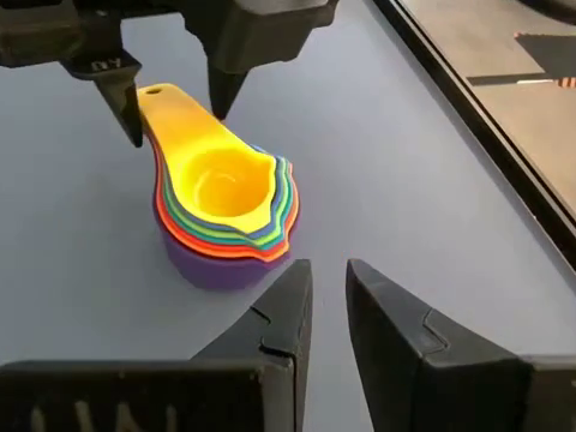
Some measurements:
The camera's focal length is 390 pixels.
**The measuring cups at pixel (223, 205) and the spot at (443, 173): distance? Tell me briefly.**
Approximately 211 mm.

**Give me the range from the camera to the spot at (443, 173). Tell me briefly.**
Somewhere near 336 mm.

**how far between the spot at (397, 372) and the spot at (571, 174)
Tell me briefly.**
Just about 1983 mm.

